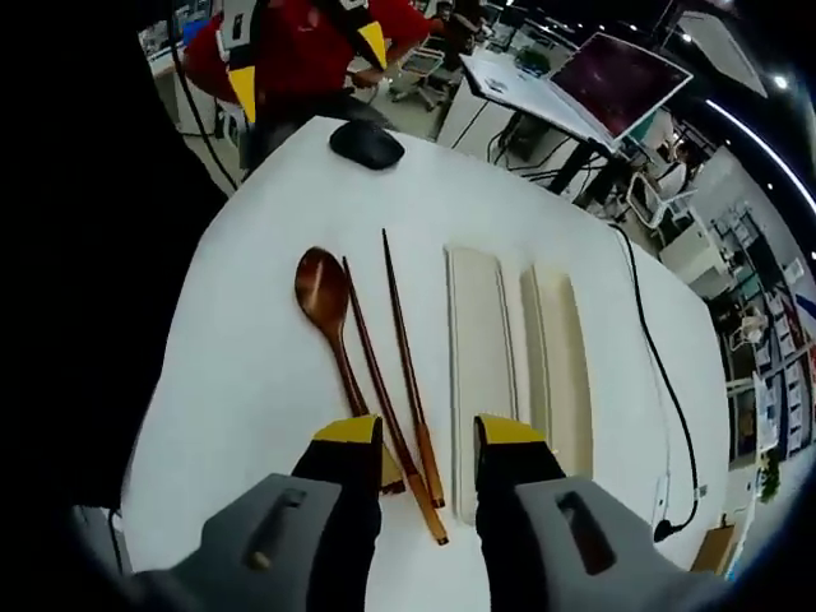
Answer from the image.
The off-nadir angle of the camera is 31°.
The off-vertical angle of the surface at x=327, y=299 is 72°.
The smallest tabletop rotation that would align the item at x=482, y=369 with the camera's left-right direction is 88°.
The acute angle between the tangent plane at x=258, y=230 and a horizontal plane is 0°.
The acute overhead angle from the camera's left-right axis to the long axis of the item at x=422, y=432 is 76°.
